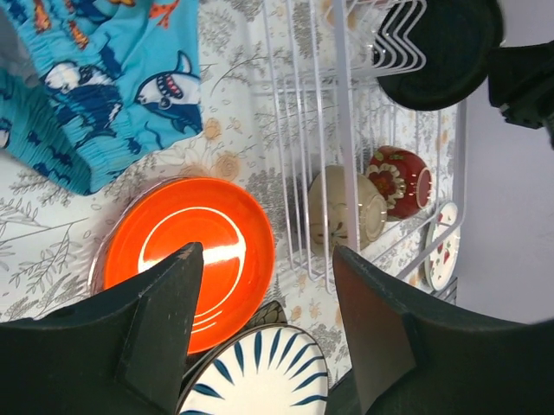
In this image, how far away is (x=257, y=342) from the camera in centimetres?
34.6

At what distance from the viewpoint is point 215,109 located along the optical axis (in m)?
0.310

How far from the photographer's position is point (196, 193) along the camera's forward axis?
28.0 cm

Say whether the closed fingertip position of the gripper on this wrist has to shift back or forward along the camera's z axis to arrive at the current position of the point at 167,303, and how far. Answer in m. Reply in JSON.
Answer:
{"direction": "back", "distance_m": 0.049}

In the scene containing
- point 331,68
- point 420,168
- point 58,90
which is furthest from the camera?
point 420,168

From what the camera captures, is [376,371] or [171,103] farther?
[171,103]

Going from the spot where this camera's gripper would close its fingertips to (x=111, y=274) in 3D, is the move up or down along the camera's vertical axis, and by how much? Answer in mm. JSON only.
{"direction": "down", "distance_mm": 28}

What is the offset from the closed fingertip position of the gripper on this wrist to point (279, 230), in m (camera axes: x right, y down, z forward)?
(0.012, 0.005, 0.240)

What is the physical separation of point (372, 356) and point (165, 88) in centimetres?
21.6

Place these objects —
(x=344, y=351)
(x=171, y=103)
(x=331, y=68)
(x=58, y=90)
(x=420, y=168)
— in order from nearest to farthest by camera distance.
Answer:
(x=58, y=90)
(x=171, y=103)
(x=331, y=68)
(x=420, y=168)
(x=344, y=351)

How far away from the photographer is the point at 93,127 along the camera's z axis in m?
0.198

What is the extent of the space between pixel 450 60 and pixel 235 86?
0.271m

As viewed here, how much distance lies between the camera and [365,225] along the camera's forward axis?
0.365 meters

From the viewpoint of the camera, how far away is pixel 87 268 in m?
0.246

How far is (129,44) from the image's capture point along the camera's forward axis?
0.210 meters

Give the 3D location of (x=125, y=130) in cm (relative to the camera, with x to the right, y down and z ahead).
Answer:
(-9.3, -5.1, 21.7)

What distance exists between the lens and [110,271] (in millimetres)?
242

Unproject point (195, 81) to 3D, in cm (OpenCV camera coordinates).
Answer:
(-5.5, -9.4, 24.6)

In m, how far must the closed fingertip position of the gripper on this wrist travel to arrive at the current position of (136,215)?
0.138

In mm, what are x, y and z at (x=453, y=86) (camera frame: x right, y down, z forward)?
(222, -150, 408)

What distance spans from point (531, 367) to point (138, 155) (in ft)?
0.743

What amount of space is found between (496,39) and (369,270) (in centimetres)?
40.5

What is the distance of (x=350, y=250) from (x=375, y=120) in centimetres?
43.5

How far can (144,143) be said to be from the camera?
0.230m

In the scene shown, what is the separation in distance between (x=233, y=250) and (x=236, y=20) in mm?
216

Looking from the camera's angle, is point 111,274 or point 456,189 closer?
point 111,274

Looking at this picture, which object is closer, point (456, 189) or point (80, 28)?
point (80, 28)
